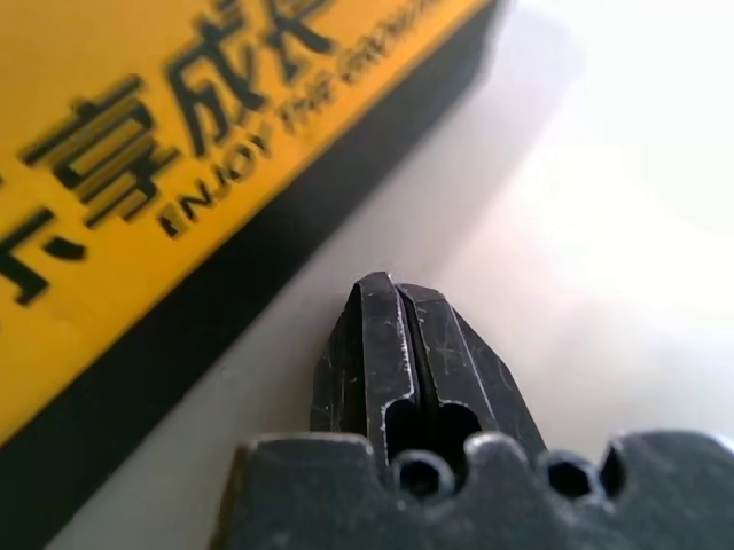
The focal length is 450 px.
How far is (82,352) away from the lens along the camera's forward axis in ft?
0.219

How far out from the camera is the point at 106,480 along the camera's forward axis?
89 millimetres

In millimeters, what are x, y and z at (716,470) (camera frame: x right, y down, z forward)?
(41, 23, 51)

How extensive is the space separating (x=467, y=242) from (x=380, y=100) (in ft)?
0.141

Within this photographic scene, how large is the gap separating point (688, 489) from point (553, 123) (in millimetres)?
109

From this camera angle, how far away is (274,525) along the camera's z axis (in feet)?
0.150

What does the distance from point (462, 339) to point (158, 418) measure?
6.4 cm

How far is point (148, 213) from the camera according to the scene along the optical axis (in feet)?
0.212

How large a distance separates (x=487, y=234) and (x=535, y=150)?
1.27 inches

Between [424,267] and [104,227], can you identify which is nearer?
[104,227]

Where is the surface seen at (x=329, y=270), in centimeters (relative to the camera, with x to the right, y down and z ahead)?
(-0.7, -0.1, 10.8)

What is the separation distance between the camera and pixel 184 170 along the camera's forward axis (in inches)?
2.56

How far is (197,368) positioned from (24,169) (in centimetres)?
5.5

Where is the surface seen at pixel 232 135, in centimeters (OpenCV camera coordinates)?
(-1.9, -2.1, 6.8)

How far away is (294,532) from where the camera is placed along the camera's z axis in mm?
45

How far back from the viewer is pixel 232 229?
0.078 meters

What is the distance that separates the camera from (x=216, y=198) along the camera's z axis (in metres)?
0.072

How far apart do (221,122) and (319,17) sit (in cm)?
2.2

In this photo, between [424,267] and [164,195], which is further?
[424,267]

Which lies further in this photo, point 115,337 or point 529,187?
point 529,187

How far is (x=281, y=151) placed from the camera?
77 mm
